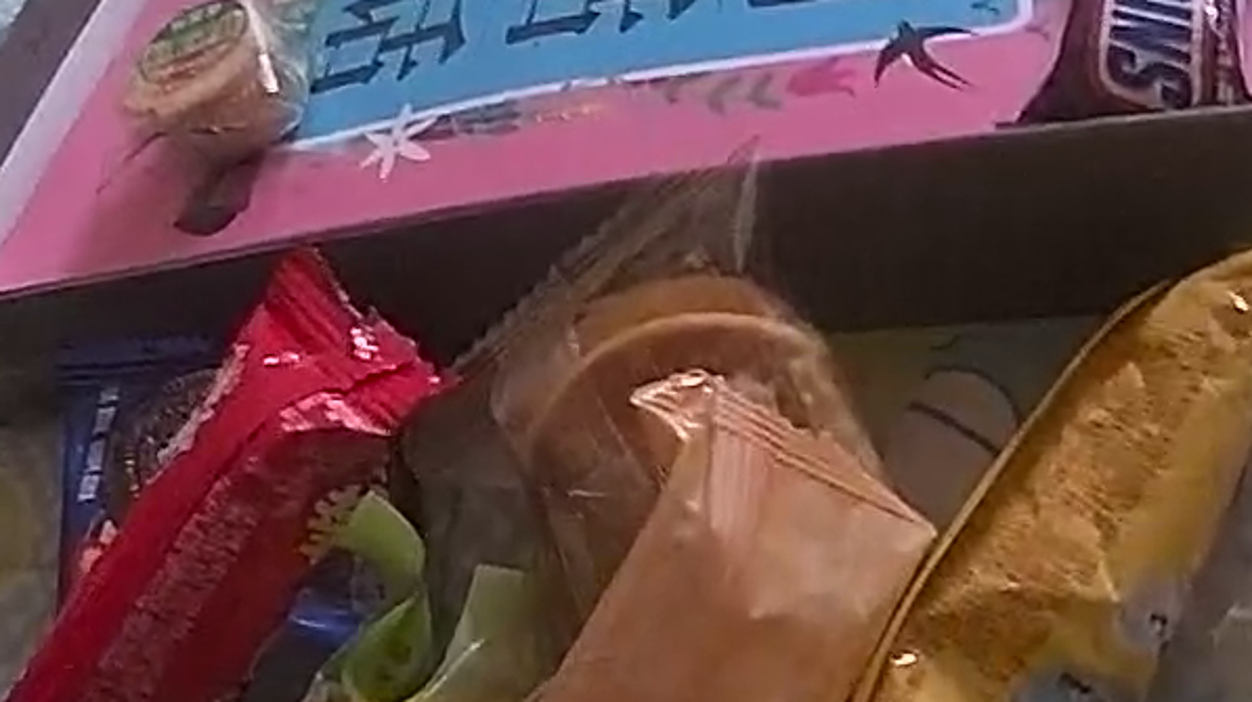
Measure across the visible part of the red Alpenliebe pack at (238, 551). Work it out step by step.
True size ≈ 2.4 cm
Opposite edges: (142, 490), (296, 588)
Size in pixels = √((296 - 142)² + (588 - 490)²) = 183 px
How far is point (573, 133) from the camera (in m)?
0.23
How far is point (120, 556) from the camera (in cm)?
15.8
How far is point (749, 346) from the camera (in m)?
0.15
